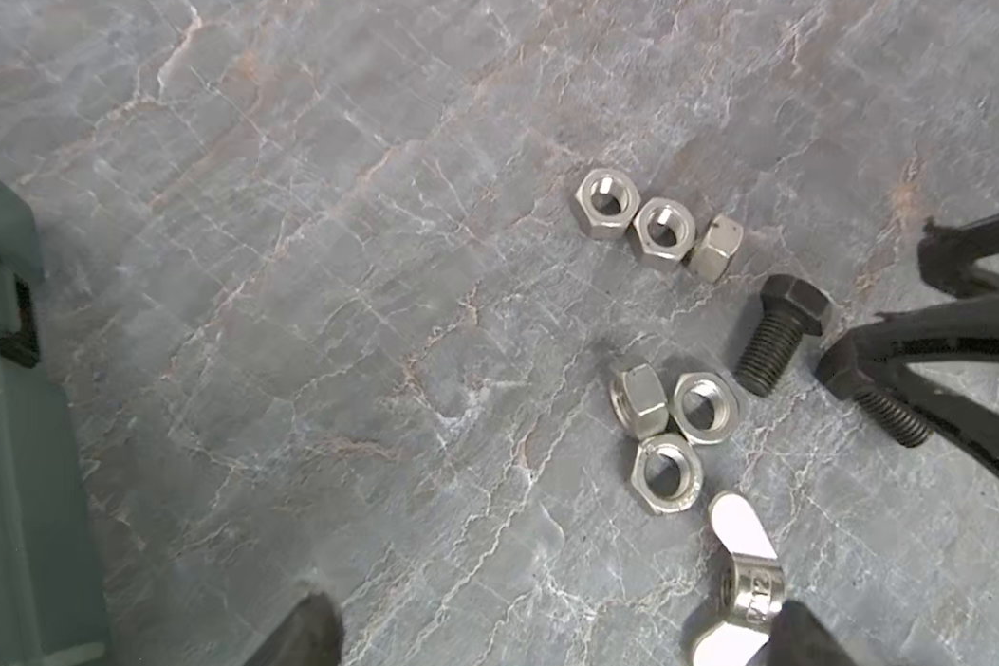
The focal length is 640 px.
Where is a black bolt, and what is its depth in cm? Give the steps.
Pixel: (794, 307)
Edge pixels: (764, 395), (802, 280)
Apparent size = sqrt((802 - 764)**2 + (395 - 280)**2) = 121 px
Physical size ~ 4.1 cm
Depth = focal length * physical size / apparent size = 640 * 4.1 / 121 = 21.7 cm
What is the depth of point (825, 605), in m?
0.211
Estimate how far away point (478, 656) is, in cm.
19.4
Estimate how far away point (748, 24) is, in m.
0.293
